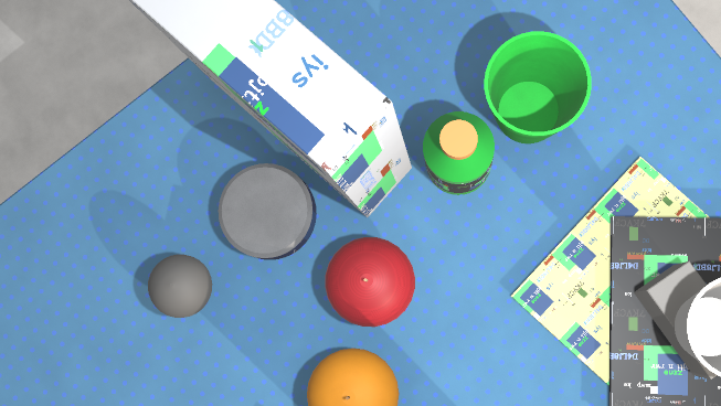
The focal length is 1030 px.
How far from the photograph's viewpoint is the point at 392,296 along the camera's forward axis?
86.5cm

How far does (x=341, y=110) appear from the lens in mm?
659

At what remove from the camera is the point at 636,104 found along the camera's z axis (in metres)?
0.93

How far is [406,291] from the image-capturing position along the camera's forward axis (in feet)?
2.87

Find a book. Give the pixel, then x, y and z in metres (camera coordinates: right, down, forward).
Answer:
(646, 352), at (0.247, 0.129, 0.884)

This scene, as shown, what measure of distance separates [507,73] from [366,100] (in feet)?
0.89

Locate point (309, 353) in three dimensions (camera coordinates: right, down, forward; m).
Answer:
(-0.046, 0.137, 0.932)

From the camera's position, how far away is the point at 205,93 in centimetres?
96.8

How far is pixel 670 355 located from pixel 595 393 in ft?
0.24

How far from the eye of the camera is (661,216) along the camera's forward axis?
90.7 cm

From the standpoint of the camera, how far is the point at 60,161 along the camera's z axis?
3.196 feet

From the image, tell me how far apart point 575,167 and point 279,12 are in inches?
14.50

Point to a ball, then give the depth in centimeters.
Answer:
[180, 286], 89.3 centimeters

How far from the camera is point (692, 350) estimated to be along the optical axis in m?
0.72

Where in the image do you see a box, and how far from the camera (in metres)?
(272, 68), 0.666 metres

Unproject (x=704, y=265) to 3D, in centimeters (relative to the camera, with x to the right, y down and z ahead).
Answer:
(29.9, 5.4, 88.8)

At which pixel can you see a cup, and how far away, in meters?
(537, 85), 0.936 meters

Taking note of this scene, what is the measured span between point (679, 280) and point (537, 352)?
150 mm
